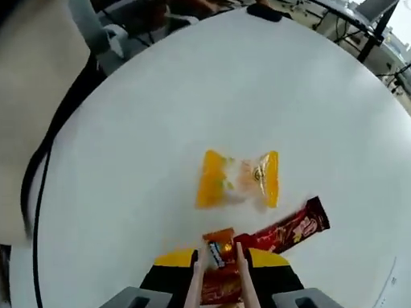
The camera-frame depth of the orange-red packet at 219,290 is 11 cm.
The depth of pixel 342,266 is 11 cm.
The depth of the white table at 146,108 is 20 cm.
